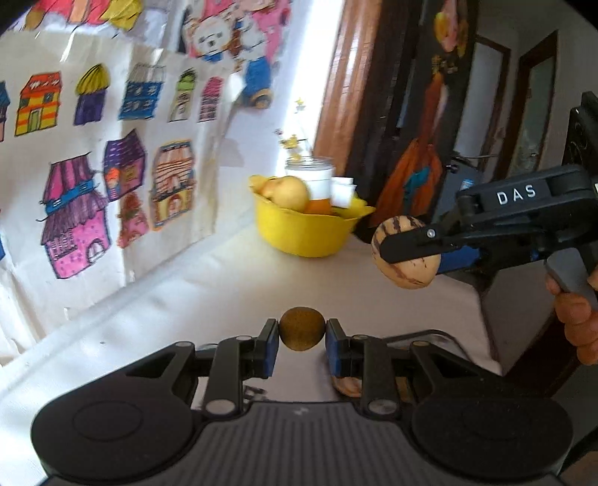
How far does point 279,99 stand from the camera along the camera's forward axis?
46.1 cm

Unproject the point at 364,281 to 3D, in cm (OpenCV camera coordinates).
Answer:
(10.3, 3.7, 45.0)

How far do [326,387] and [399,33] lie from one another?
2.715 feet

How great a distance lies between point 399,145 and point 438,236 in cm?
77.6

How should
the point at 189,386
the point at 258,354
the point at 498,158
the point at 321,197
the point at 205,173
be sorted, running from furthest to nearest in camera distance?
1. the point at 498,158
2. the point at 321,197
3. the point at 205,173
4. the point at 258,354
5. the point at 189,386

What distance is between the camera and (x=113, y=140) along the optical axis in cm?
19.7

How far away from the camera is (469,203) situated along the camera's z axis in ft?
0.372

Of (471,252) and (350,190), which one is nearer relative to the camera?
(471,252)

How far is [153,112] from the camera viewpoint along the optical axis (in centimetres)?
23.1

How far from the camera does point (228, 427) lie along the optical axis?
0.051 metres

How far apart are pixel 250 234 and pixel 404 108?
0.619m

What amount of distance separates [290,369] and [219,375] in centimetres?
21.3

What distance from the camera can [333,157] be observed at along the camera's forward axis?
0.535 metres

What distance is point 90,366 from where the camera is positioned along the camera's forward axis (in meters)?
0.200

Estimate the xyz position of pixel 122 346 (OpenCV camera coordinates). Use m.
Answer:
(-0.188, 0.092, 0.237)

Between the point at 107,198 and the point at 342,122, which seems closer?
the point at 107,198

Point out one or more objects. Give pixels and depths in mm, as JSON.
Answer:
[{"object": "yellow bowl", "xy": [303, 236], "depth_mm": 425}, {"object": "small brown kiwi", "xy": [301, 329], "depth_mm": 137}]

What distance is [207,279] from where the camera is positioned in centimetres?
37.0
